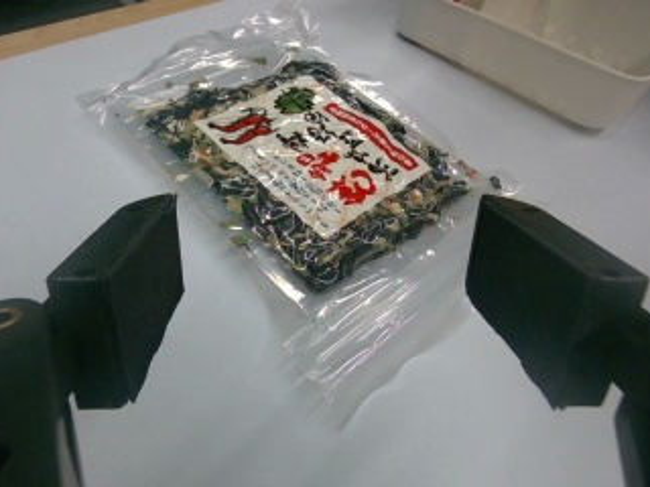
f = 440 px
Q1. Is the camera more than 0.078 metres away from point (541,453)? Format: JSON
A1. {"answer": true}

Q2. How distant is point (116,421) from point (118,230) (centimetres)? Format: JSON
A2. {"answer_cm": 11.7}

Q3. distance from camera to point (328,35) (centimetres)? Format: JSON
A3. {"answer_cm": 41.3}

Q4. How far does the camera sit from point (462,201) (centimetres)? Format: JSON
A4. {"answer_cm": 27.2}

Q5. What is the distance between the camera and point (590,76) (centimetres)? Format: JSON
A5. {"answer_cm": 33.9}

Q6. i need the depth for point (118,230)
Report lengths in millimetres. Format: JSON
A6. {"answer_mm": 85}

